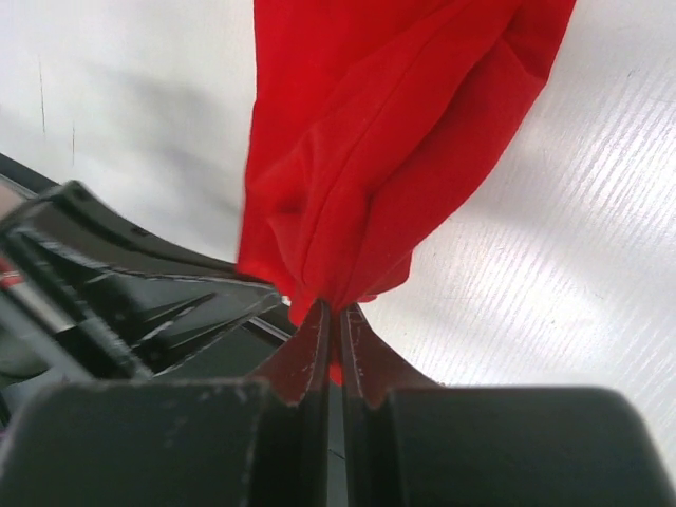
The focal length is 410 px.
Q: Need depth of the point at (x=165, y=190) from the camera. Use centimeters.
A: 32.2 cm.
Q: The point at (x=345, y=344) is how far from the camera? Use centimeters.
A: 10.1 cm.
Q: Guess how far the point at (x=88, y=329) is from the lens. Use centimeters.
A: 19.4 cm.
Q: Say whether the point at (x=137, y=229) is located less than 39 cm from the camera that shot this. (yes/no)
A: Yes.
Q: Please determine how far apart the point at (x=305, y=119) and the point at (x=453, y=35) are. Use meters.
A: 0.098 m.
